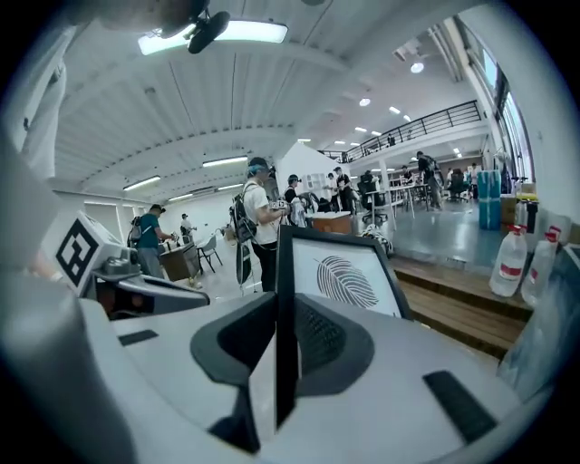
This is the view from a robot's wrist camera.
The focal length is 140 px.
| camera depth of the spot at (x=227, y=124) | 2.13 m |
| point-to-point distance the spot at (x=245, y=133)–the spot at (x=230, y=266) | 2.95 m |
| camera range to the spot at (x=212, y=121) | 1.91 m |
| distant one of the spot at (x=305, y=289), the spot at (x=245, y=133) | the spot at (x=245, y=133) |
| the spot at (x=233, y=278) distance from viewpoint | 2.34 m |
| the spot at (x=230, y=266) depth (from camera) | 2.95 m |
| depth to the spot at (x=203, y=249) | 2.63 m |
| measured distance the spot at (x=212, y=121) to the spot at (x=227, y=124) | 0.30 m |
